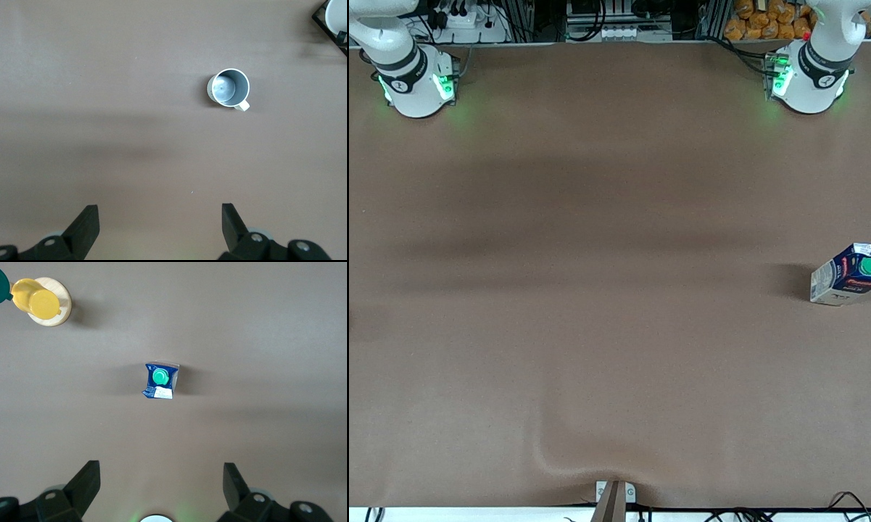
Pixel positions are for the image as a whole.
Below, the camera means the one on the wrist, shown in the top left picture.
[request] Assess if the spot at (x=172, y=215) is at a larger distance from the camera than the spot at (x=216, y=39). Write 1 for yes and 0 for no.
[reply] 1
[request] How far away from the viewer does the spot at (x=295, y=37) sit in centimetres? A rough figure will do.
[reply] 52
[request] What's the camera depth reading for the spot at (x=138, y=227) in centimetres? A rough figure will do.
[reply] 62
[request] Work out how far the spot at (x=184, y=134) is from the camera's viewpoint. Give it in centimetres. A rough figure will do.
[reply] 57
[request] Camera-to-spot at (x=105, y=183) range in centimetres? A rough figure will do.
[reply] 59
